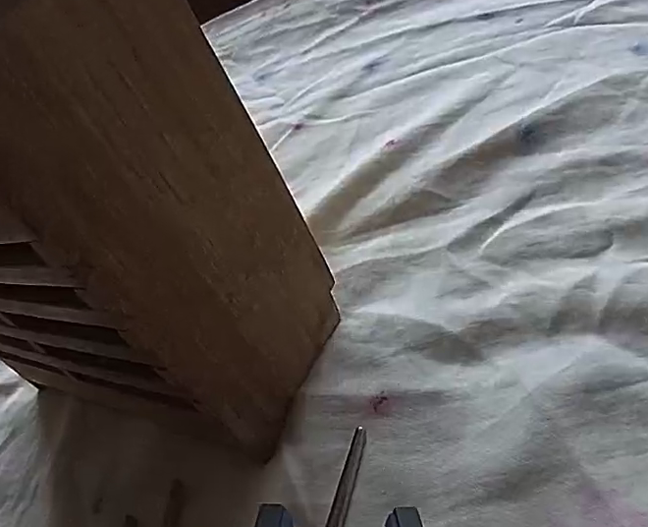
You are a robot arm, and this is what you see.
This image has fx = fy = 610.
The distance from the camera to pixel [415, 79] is 29 cm.
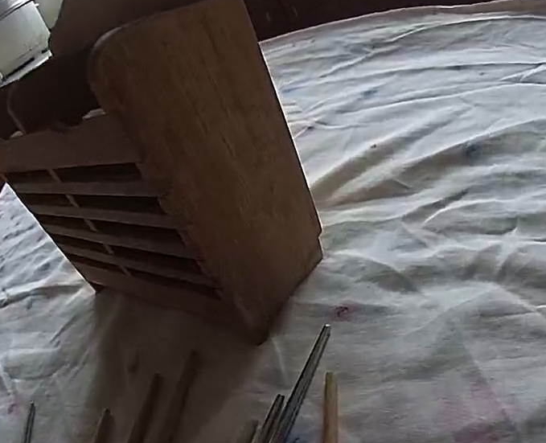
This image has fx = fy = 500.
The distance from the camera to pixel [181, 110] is 16 cm.
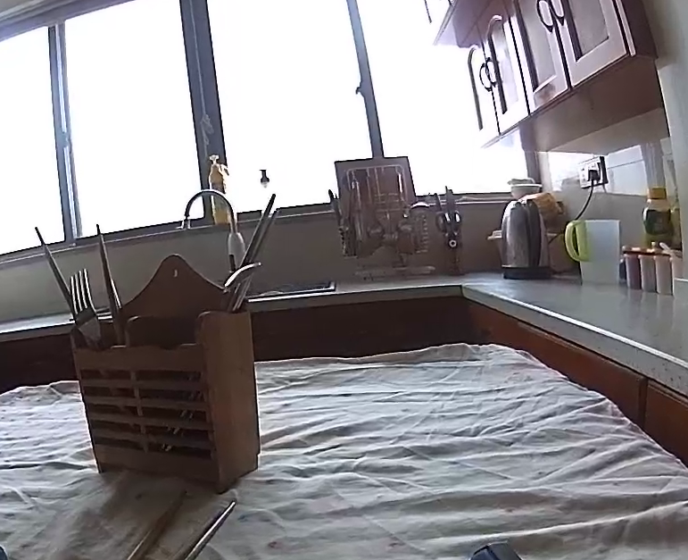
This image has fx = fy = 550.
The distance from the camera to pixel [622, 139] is 148 cm.
